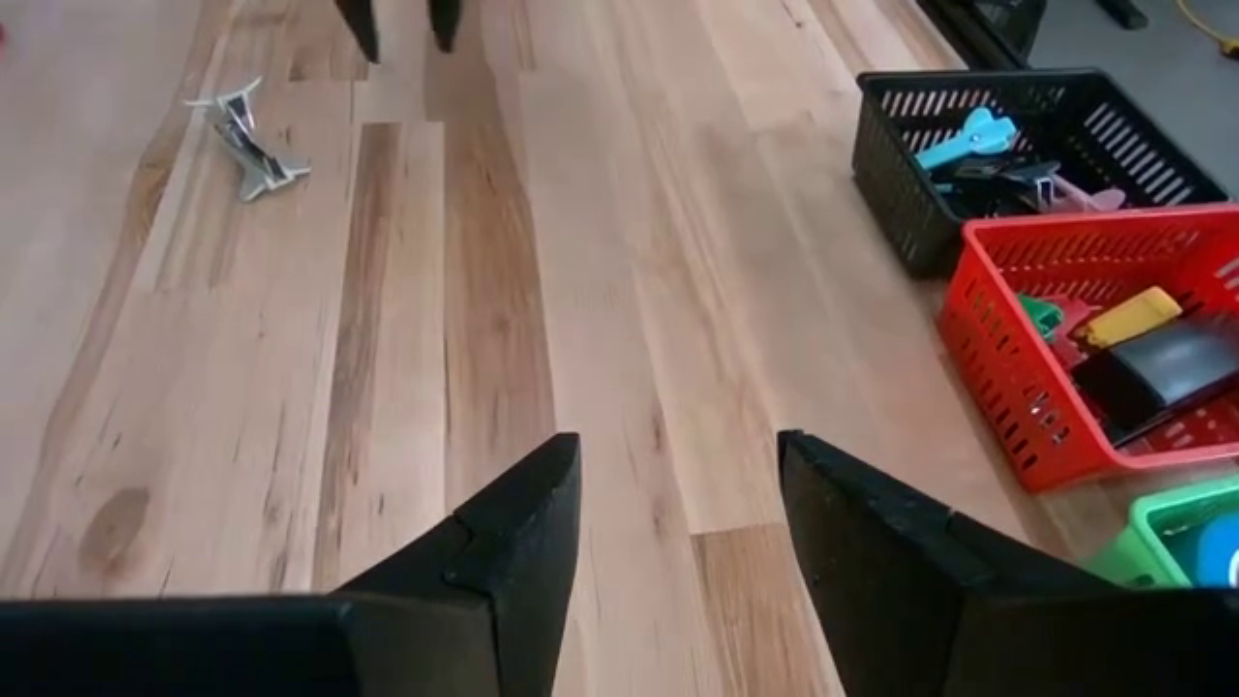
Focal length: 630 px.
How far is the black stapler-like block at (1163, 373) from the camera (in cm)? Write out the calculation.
Real size ≈ 2.8 cm
Endpoints: (1143, 336), (1183, 407)
Size in the image = √((1183 - 1143)² + (407 - 336)²) = 81 px
Distance = focal length × real size / size in the image = 630 × 2.8 / 81 = 21.8 cm
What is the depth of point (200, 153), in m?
0.319
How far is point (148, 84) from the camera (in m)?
0.346
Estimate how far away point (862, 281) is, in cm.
31.5
